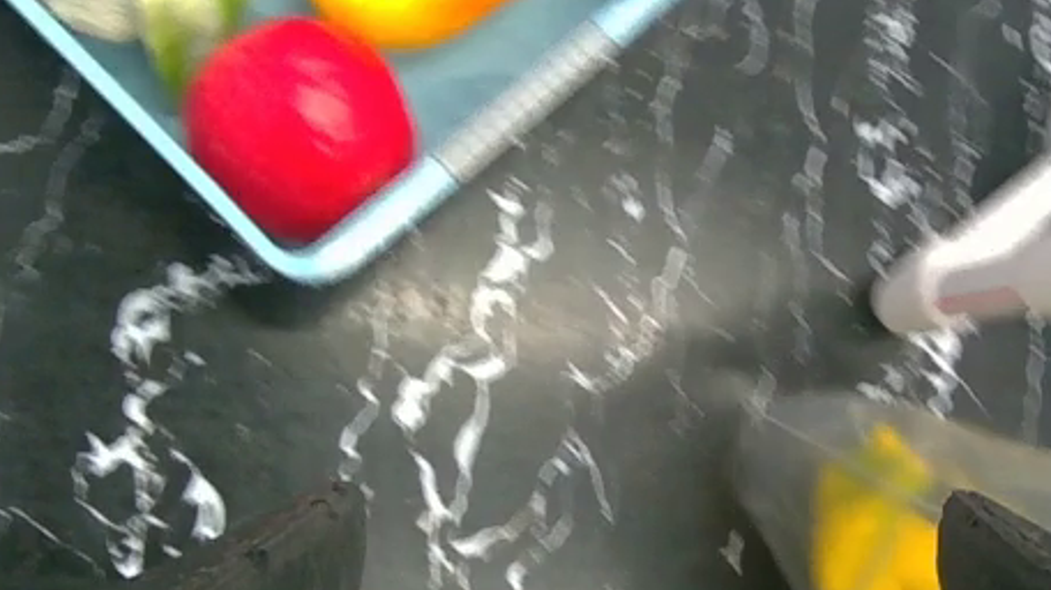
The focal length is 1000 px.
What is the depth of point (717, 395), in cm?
46.0
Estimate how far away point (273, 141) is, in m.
0.329
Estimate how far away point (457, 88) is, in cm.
42.0
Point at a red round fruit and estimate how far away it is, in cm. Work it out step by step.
Location: (298, 123)
Edge pixels: (228, 42), (372, 197)
Size in pixels = √((372 − 228)² + (197 − 42)²) = 212 px
Real size ≈ 6.7 cm
Distance = focal length × real size / size in pixels = 1000 × 6.7 / 212 = 31.6 cm
